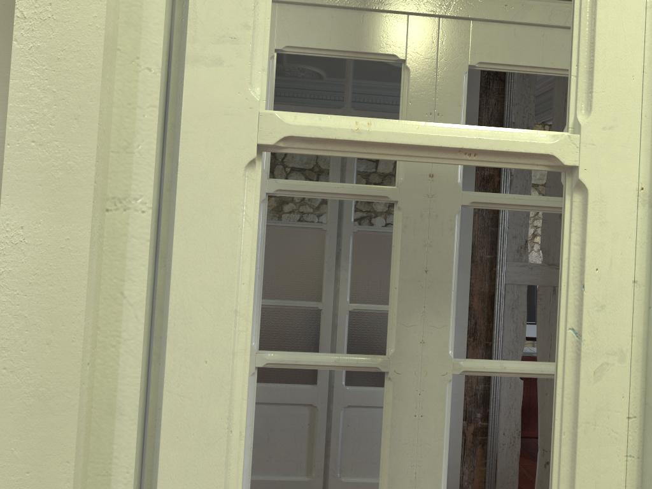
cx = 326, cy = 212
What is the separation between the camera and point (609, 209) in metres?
0.60

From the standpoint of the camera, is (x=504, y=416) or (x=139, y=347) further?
(x=504, y=416)

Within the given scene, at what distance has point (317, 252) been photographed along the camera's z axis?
2953mm

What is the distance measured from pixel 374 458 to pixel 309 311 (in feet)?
2.77

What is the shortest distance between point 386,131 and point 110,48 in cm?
28

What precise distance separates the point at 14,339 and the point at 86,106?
220 millimetres

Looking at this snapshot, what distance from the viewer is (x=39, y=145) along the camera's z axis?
513 millimetres

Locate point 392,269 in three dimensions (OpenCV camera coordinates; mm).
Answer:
(172, 145, 1459)

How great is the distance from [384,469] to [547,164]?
1.10m

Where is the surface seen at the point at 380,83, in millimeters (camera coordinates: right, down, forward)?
(290, -692, 3004)

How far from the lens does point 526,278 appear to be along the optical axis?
3.04m

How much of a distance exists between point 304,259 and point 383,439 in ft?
5.12

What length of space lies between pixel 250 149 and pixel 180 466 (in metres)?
0.32

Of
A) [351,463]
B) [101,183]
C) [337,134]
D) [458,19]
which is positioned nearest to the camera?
[101,183]

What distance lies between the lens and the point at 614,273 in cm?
60

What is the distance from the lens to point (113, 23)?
0.55 meters

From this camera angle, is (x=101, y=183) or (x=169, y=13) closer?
(x=101, y=183)

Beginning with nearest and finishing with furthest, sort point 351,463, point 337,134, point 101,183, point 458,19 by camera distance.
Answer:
point 101,183, point 337,134, point 458,19, point 351,463

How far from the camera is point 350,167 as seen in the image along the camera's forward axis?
296cm

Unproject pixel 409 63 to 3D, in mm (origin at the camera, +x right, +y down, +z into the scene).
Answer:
(215, -387, 1458)

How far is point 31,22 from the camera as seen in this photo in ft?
1.69

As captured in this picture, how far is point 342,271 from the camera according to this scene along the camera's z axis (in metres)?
2.95

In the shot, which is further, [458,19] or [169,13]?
[458,19]
